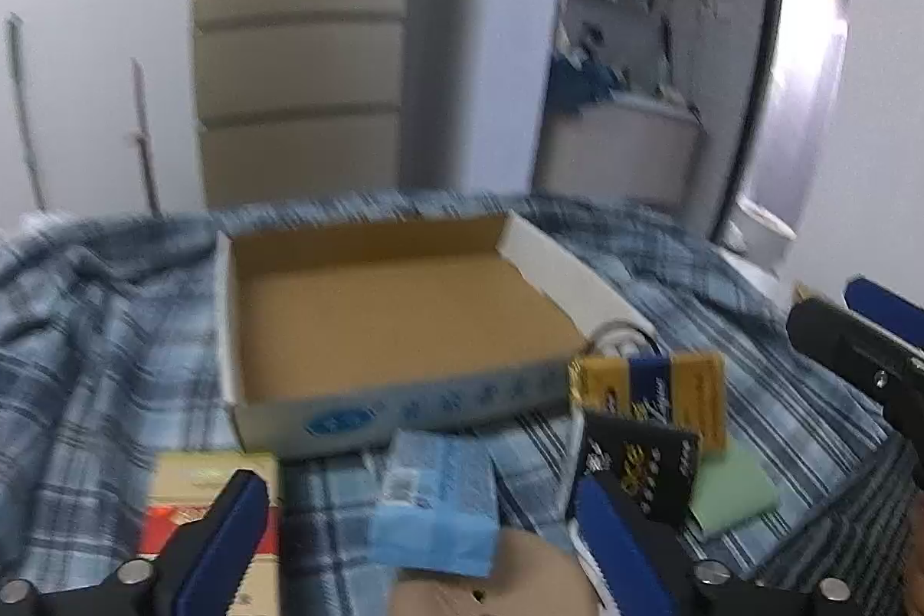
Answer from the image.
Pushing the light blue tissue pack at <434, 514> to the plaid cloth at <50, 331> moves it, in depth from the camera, farther
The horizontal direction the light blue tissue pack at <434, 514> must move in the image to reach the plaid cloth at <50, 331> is left.
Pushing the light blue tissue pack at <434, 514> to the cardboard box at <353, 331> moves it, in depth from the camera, farther
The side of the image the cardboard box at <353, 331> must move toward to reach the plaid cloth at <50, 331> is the left.
